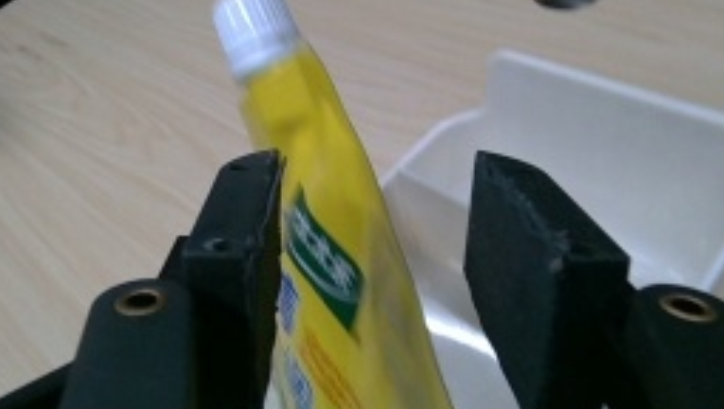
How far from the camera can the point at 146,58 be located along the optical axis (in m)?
0.514

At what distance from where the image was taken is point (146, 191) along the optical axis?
0.409 metres

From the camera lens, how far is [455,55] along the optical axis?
42.9cm

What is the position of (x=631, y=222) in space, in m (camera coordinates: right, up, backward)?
(0.120, -0.008, -0.288)

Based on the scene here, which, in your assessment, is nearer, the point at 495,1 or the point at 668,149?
the point at 668,149

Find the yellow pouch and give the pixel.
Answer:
(339, 353)

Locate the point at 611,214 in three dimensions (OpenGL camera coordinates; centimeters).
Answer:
(11.4, -0.4, -29.2)

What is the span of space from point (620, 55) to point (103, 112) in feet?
1.246

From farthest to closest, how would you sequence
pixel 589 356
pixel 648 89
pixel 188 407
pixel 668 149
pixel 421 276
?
pixel 648 89
pixel 421 276
pixel 668 149
pixel 589 356
pixel 188 407

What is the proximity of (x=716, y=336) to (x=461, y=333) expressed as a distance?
240mm

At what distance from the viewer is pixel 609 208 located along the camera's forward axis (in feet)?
0.958

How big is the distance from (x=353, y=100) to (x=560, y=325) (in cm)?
35.7

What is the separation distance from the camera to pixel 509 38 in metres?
0.429

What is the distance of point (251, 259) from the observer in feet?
0.225

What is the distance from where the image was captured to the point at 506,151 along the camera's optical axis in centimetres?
31.6

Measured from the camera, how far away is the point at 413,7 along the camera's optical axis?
47.7 centimetres

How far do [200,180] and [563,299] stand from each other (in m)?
0.355

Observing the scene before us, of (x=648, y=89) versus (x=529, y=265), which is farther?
(x=648, y=89)
